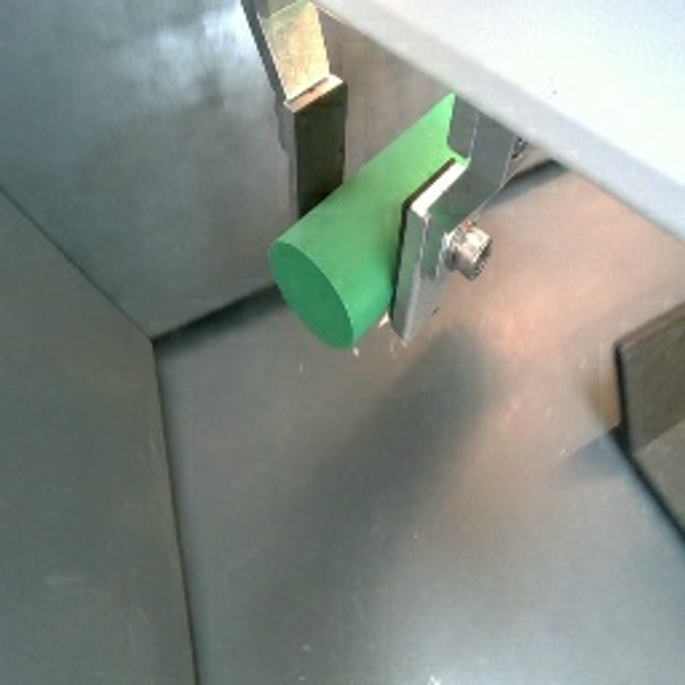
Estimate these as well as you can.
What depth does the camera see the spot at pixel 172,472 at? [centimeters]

21.2 centimeters.

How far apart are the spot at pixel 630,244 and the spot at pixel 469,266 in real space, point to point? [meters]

0.212 meters.

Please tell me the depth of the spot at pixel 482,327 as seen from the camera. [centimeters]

24.0 centimeters.

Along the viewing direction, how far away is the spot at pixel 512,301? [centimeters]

24.7 centimeters.

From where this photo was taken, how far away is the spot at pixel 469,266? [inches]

4.5 inches.

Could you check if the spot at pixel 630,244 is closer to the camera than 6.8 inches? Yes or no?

No.

